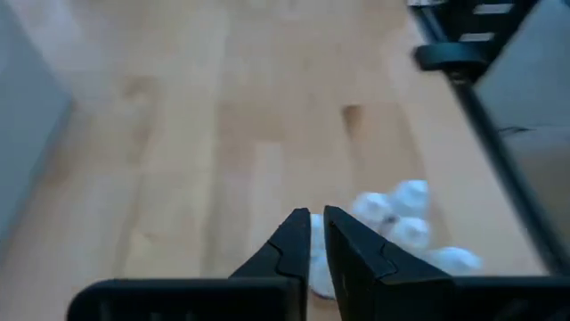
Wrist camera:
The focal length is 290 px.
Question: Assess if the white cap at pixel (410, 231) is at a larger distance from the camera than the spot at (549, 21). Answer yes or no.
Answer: no

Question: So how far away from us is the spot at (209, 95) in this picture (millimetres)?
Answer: 225 millimetres

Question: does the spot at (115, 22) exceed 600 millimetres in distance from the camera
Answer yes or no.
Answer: no

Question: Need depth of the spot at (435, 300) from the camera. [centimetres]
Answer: 4.0 centimetres

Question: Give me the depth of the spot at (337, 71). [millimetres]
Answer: 237 millimetres

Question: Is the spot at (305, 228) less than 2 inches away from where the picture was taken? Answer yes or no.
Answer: no

